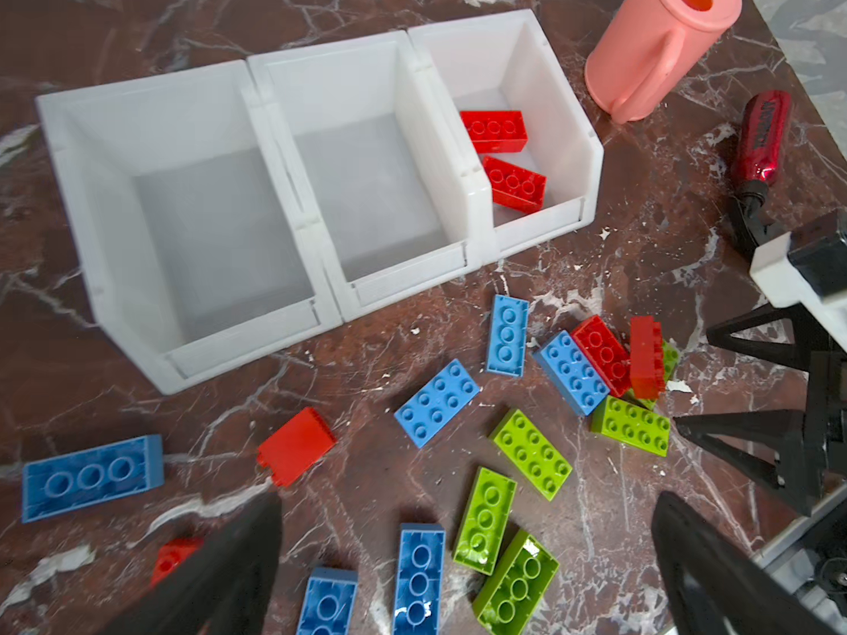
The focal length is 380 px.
Distance from the claw tips to the red lego @ (607, 354) is estimated at twenty-eight centimetres.
To be in line with the blue lego @ (113, 471), the fingertips should slide twenty-two centimetres to the left.
Straight-line range from the fingertips to the brick @ (493, 488): twenty-three centimetres.
The approach-axis offset between the TCP and the blue lego @ (113, 471) is eleven centimetres.
